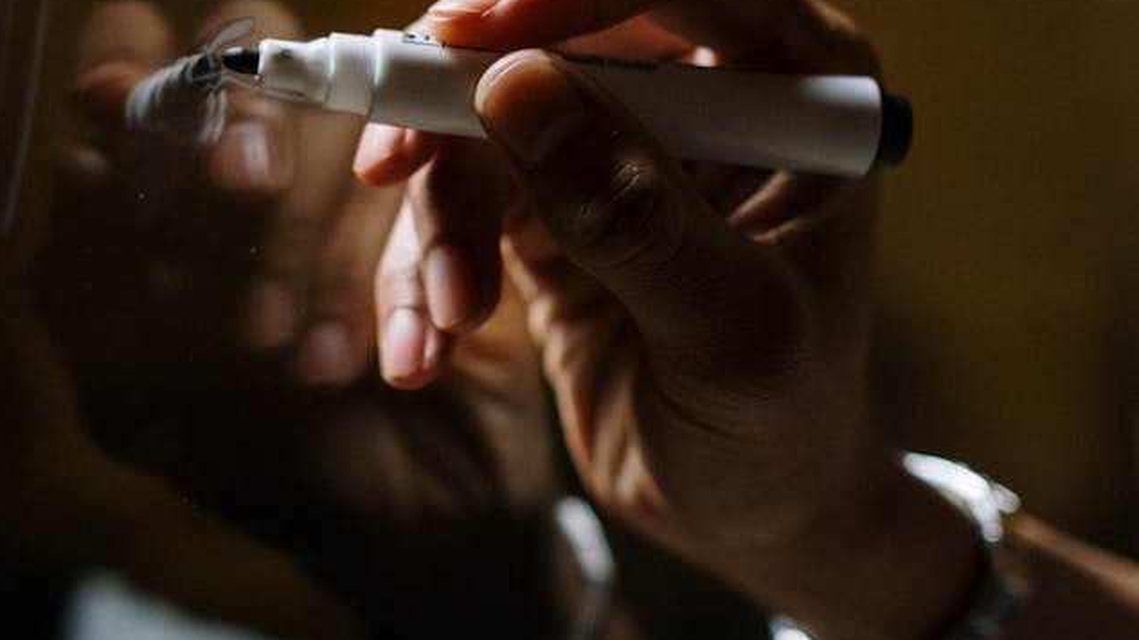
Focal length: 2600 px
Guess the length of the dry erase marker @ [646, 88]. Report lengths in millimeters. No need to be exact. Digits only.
116
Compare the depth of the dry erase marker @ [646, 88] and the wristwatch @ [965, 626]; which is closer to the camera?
dry erase marker
